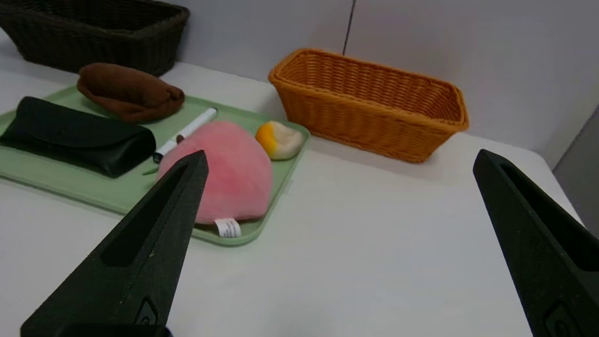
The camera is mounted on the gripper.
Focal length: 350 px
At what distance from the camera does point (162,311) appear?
Somewhere near 83 mm.
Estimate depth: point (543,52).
Its depth is about 535 mm.
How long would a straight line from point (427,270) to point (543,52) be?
~425 mm
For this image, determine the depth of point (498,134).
Somewhere near 625 mm.
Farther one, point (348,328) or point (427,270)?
Point (427,270), by depth.
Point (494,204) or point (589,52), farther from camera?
Point (589,52) is the more distant one.
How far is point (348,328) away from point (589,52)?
559 mm
